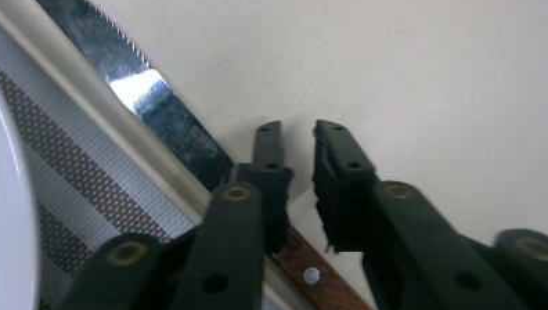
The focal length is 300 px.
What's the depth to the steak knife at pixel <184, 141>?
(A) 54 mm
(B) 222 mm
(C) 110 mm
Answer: C
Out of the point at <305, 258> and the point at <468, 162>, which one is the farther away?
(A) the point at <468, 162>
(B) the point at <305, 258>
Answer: A
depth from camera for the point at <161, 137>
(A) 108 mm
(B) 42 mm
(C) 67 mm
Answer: A
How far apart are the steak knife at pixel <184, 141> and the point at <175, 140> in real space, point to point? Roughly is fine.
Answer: 3 mm
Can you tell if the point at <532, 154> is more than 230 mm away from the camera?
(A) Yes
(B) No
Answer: B
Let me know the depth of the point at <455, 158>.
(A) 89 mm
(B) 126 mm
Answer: B
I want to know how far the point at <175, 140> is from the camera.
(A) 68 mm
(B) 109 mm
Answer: B
